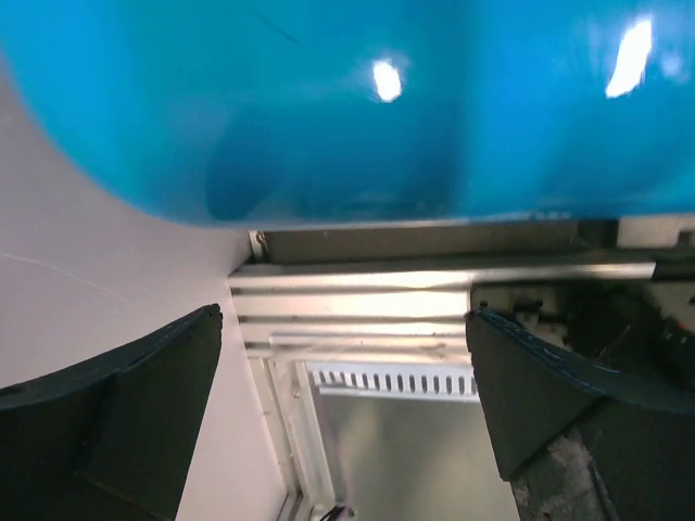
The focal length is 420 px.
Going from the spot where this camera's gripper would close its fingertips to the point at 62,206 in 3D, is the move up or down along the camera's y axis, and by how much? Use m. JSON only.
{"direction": "up", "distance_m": 0.049}

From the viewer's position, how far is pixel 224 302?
36.9 centimetres

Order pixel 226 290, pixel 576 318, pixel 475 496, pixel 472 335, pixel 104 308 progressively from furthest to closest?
pixel 475 496
pixel 226 290
pixel 576 318
pixel 104 308
pixel 472 335

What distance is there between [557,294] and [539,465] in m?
0.256

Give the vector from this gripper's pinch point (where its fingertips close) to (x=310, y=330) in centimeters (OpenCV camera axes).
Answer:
(-3.4, 4.1, 24.0)

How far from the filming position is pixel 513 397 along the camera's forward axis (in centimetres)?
11.0

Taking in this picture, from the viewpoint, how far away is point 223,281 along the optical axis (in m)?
0.363

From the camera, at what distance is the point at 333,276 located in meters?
0.361

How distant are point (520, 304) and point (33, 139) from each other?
328 mm

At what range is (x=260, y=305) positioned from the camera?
0.390 metres

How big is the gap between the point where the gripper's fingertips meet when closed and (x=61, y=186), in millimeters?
171

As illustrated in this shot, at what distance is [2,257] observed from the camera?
18.8cm

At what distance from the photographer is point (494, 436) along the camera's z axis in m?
0.123

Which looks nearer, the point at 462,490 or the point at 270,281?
the point at 270,281

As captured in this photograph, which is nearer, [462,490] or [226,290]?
[226,290]

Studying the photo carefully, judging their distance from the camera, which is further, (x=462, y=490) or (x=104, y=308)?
(x=462, y=490)

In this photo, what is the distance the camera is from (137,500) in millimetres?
91

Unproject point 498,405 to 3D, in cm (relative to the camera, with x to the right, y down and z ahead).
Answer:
(4.3, 4.0, 12.0)

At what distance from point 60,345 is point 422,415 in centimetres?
30.4

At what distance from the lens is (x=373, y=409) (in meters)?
0.413

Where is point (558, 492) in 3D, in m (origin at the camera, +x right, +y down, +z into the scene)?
(0.043, 0.047, 0.086)

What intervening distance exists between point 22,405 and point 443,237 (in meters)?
0.298

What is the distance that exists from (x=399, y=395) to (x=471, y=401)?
6.6 centimetres

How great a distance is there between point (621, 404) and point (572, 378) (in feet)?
0.056

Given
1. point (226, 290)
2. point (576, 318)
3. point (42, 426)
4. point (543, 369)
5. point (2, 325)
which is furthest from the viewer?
point (226, 290)

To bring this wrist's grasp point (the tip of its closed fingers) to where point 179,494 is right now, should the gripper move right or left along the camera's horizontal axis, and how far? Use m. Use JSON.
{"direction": "left", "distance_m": 0.045}

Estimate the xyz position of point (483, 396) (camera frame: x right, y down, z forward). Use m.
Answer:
(0.042, 0.042, 0.133)
